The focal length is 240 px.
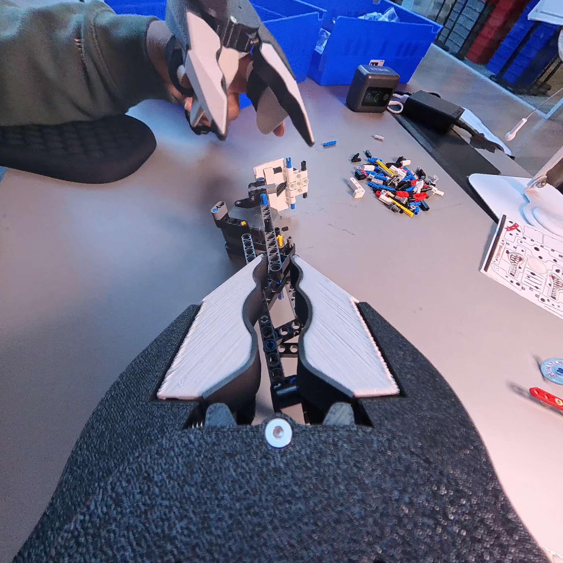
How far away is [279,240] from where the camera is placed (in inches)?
6.70

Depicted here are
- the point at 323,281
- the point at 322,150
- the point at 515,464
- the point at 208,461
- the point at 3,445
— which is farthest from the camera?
the point at 322,150

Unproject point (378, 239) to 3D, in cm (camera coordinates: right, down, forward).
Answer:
(11.3, -4.9, 27.7)

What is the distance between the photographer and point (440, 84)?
285.3 centimetres

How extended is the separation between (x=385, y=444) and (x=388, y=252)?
0.25 m

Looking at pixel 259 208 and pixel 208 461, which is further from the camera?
pixel 259 208

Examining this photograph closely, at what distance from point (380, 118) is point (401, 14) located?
33.6 centimetres

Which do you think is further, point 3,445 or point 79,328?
point 79,328

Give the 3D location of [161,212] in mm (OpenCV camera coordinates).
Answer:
(-128, -74, 252)

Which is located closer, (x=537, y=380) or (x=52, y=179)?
(x=537, y=380)

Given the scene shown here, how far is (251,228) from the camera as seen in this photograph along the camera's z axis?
0.606 ft

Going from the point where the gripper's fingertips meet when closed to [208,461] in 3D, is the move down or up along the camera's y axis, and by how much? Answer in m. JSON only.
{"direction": "down", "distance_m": 0.050}

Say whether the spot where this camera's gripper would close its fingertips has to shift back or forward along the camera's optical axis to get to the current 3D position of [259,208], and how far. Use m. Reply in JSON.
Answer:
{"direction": "forward", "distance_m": 0.048}

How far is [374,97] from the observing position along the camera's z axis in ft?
1.44

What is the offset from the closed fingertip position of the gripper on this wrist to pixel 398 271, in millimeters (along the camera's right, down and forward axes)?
(125, 4, 101)

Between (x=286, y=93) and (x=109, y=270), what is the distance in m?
0.23

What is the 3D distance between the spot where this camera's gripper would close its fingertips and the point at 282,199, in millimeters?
93

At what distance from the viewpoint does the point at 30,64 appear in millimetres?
225

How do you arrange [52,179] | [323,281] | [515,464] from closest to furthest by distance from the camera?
[323,281] → [515,464] → [52,179]

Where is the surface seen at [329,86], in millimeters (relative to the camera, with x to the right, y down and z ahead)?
(102, -418, 506)

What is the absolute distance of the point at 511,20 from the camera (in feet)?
10.63

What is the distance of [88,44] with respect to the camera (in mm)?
230

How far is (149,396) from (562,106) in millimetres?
4570

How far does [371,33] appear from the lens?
0.45 metres

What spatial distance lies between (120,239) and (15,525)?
198mm

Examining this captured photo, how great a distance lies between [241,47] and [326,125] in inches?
8.97

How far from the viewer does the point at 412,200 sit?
1.043ft
